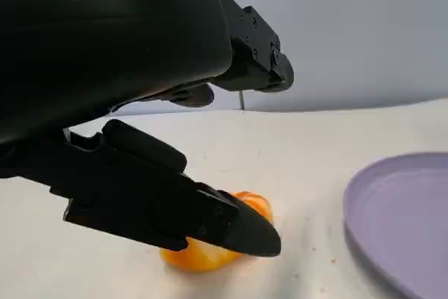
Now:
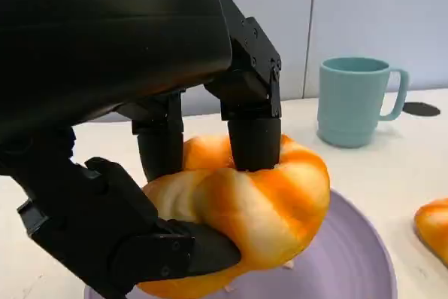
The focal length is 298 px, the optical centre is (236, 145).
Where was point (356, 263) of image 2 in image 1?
out of view
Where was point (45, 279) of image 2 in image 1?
[291, 231]
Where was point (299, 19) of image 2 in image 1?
out of view
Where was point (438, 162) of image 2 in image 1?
out of view
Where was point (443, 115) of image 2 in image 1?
out of view
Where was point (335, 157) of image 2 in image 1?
out of view
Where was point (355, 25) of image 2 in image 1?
out of view
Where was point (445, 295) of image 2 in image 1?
out of view
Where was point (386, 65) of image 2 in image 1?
out of view
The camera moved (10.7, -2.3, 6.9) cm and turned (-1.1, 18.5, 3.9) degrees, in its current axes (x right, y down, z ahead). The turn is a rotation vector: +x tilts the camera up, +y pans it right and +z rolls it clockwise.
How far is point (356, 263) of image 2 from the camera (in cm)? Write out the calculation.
Match in image 1: out of view, so can't triangulate
Depth ≈ 20.3 cm
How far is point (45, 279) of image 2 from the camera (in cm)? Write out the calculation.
Match in image 1: (291, 231)
Lens distortion: small
Corrected for the turn = (291, 231) rotated by (1.1, -18.5, -3.9) degrees = (199, 223)
Parallax in x = 199 − 45 = 154 px
Pixels from centre = 199 − 236 = -37 px
Depth = (focal length × move right − pixels from centre × move ahead) ÷ parallax = (298 × 10.7 − (-37) × 6.9) ÷ 154 = (3188.6 − (-255.3)) ÷ 154 = 3443.9 ÷ 154 = 22.4 cm
